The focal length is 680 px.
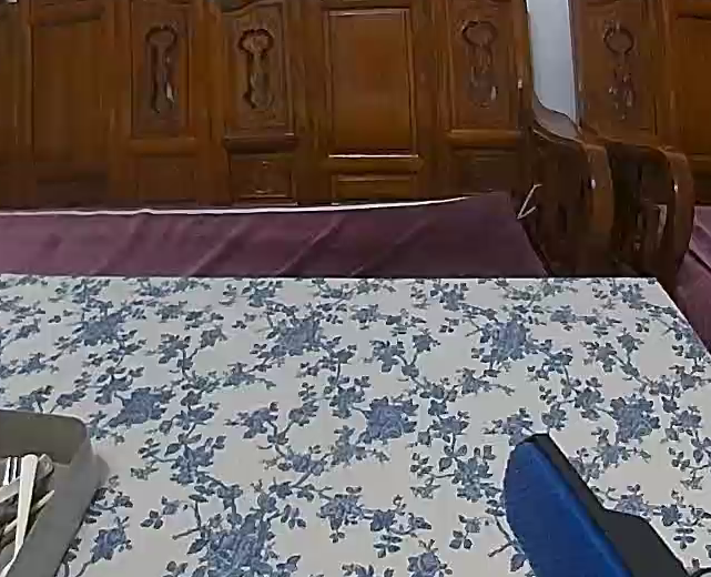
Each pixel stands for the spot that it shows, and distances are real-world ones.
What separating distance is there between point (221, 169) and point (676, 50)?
3.533ft

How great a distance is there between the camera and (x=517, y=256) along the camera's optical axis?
1182 millimetres

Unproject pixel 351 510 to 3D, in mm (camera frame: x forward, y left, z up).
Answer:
(507, -1, -170)

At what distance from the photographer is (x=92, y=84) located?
1463mm

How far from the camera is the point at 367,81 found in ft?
4.69

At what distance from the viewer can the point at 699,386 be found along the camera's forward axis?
633 millimetres

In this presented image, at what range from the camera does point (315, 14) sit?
1409mm

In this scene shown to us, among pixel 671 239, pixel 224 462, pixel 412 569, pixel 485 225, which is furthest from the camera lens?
pixel 485 225

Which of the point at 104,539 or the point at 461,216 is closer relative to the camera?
the point at 104,539

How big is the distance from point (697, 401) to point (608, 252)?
1.129 ft

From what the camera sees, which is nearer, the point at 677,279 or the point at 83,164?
the point at 677,279

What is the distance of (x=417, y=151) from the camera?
144.8 cm

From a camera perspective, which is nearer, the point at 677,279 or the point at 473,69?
the point at 677,279

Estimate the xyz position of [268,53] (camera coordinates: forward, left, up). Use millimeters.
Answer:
(1431, 180, 514)

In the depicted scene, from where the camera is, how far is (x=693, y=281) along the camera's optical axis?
3.304ft

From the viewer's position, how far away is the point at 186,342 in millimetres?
733

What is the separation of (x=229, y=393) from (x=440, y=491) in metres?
0.23

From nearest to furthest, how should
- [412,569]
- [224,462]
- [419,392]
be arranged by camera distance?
[412,569]
[224,462]
[419,392]

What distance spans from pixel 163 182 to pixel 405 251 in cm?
61.4

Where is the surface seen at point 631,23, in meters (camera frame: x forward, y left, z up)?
(1.363, -0.640, 0.569)

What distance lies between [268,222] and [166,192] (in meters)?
0.30

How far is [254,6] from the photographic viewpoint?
4.630 ft

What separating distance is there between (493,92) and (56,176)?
3.378 ft
